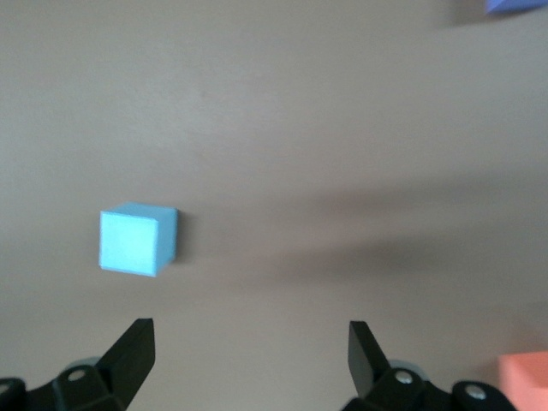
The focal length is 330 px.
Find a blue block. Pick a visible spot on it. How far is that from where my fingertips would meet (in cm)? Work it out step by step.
Where the fingertips would meet: at (254, 327), depth: about 16.4 cm
Blue block: at (135, 239), depth: about 33.8 cm
Ahead = object depth - fingertip depth = 33.8 - 16.4 = 17.4 cm
Right of the fingertips: about -13.3 cm
Down from the fingertips: about -2.6 cm
Distance = sqrt(ahead^2 + right^2 + down^2) = sqrt(17.4^2 + (-13.3)^2 + (-2.6)^2) = 22.1 cm
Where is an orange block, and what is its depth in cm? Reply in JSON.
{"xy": [523, 381], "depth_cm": 37.7}
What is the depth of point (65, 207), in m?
0.402
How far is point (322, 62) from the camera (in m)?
0.352
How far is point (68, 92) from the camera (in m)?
0.375
